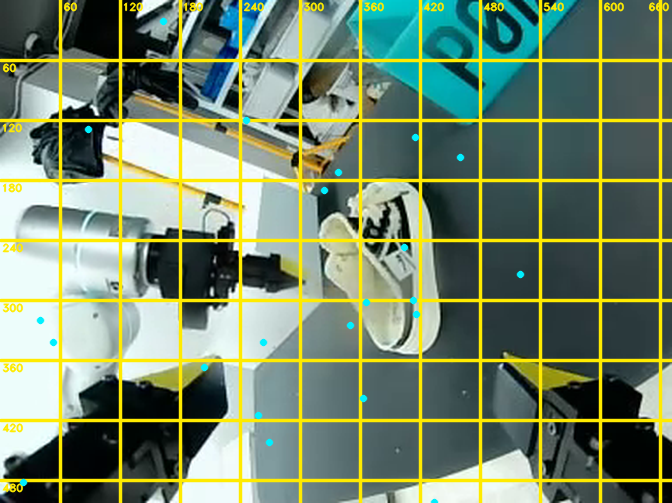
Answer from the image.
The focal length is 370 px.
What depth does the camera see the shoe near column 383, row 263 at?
42.0 centimetres.

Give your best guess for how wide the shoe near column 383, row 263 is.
13.2 centimetres.

